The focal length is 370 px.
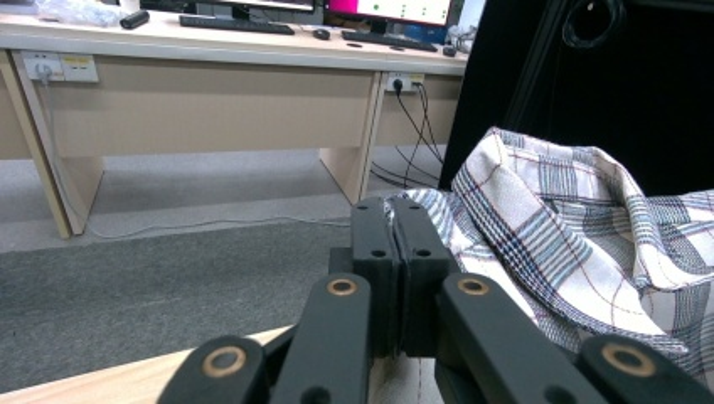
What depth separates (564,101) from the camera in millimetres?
1290

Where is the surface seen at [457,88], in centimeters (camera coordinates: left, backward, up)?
(-46.6, -168.3, 52.9)

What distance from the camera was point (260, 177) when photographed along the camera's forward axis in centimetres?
197.3

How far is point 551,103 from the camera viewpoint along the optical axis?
51.93 inches

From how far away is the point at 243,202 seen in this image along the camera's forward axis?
5.724ft

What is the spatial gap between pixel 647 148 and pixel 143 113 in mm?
1609

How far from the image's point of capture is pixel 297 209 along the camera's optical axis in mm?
1766

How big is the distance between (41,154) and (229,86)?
643mm

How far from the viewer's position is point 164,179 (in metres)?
1.821

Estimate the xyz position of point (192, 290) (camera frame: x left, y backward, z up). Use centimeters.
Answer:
(55.9, -124.3, -30.0)

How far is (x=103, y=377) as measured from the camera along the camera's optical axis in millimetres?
300

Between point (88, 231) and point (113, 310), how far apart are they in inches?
18.67

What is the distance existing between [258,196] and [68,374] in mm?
1036

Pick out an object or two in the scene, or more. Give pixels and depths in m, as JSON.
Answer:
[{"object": "light wooden desk", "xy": [202, 93], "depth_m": 1.280}]

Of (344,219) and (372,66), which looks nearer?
(372,66)

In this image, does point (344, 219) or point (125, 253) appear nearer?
point (125, 253)

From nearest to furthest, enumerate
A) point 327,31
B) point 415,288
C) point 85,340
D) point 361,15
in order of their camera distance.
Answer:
1. point 415,288
2. point 85,340
3. point 327,31
4. point 361,15

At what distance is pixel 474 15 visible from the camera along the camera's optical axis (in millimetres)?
2321
